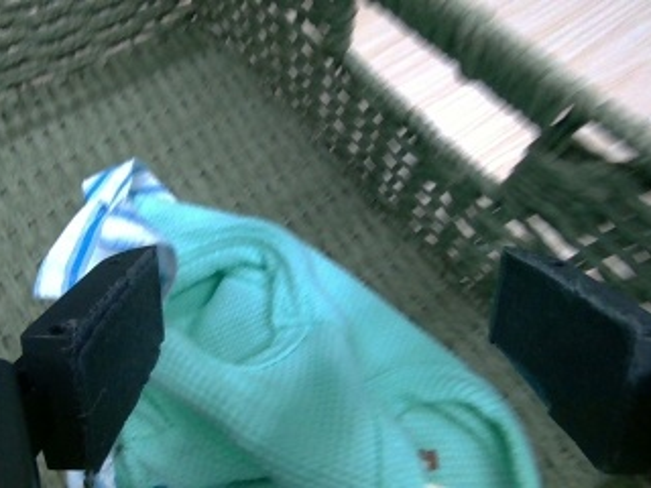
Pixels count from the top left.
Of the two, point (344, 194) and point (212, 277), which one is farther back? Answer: That would be point (344, 194).
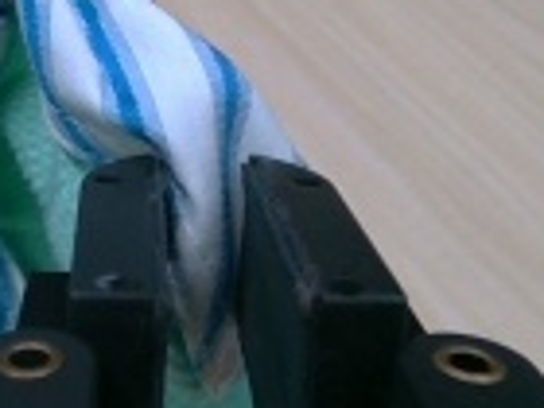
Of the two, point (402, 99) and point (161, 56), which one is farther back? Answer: That would be point (402, 99).
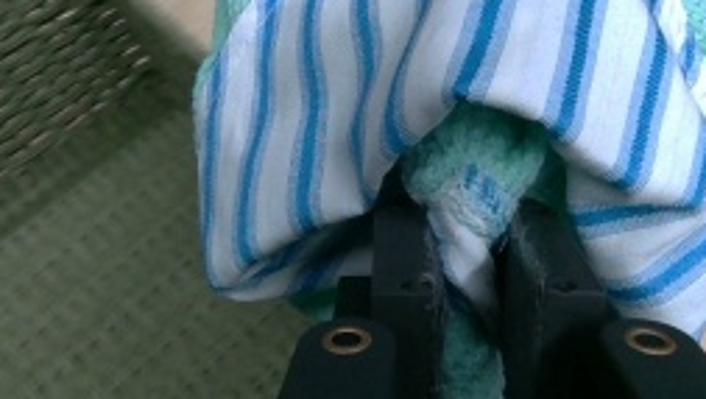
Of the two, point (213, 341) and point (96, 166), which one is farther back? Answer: That would be point (96, 166).
